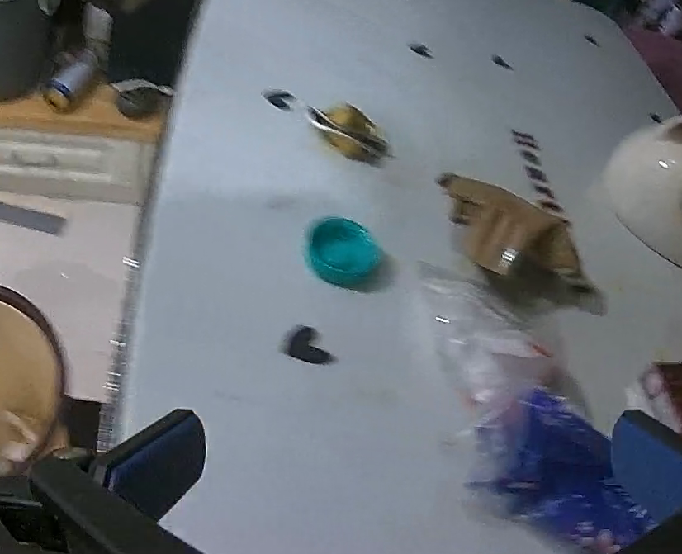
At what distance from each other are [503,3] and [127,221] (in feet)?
3.04

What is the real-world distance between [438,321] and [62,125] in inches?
40.93

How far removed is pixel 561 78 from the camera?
747 millimetres

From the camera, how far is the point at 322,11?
0.67m

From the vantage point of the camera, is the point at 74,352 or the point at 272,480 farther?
the point at 74,352

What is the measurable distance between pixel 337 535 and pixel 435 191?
30.6 cm

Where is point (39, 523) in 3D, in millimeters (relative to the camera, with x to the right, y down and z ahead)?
(-51, 40, 87)

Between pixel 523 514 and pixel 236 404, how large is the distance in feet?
0.59

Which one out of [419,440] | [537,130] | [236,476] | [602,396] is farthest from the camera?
[537,130]

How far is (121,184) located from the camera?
1321 mm

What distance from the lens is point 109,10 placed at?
114.9 centimetres

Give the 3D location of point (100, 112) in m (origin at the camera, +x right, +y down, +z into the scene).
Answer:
(-0.508, -0.337, 1.190)

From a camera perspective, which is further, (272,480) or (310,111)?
(310,111)

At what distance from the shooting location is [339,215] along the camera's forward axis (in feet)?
1.52

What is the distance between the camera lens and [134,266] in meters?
0.39

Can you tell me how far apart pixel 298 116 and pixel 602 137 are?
0.38 metres

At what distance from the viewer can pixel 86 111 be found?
46.51 inches

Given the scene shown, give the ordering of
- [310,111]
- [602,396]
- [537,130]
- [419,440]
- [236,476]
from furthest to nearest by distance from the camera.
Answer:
[537,130] > [310,111] > [602,396] > [419,440] > [236,476]

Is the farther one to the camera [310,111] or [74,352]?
[74,352]

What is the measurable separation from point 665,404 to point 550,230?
161 mm

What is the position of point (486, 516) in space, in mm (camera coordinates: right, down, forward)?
(83, 141, 337)

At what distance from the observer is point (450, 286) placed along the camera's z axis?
1.467ft

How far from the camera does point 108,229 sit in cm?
132.1
